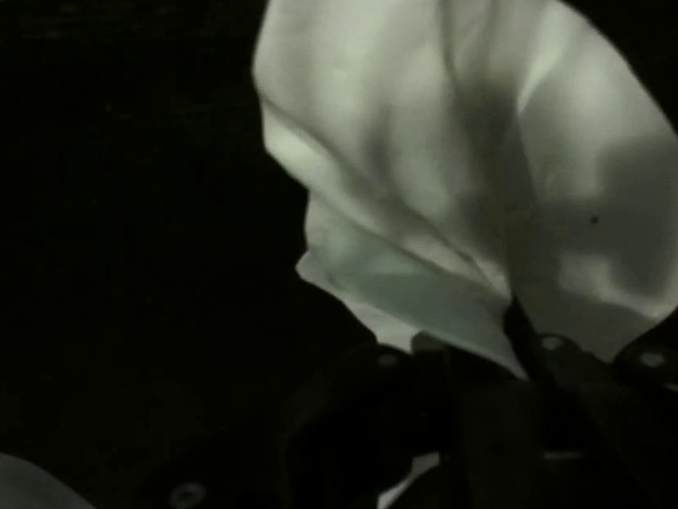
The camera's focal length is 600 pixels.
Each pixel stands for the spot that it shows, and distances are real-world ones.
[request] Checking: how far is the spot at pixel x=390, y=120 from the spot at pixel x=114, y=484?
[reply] That's roughly 19.0 cm.
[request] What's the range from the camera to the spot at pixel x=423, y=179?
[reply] Roughly 15.2 cm from the viewpoint.
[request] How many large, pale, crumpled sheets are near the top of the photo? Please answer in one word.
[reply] One
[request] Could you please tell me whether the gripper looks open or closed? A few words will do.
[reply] Closed, pinching something
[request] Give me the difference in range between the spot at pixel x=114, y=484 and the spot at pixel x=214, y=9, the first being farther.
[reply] About 9.5 cm further away.
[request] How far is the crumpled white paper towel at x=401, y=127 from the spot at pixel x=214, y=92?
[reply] Around 5.2 cm, point to point.
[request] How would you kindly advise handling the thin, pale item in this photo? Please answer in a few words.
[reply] Gently, to avoid tearing it
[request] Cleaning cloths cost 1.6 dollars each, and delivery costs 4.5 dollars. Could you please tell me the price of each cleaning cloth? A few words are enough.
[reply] 1.6 dollars each
